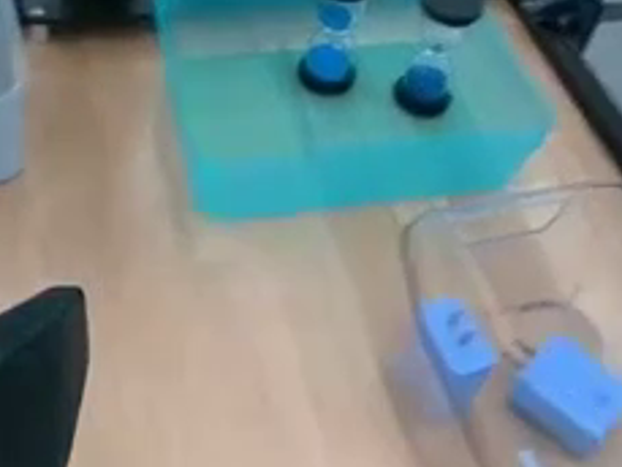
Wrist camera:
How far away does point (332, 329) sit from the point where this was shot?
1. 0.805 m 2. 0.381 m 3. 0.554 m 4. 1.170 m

3. 0.554 m

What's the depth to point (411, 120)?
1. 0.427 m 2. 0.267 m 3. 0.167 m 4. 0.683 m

4. 0.683 m

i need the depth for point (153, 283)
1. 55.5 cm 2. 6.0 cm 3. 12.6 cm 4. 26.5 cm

1. 55.5 cm

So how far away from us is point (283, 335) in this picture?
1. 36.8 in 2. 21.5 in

2. 21.5 in

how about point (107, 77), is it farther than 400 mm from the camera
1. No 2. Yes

2. Yes

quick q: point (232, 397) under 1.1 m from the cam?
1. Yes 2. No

1. Yes

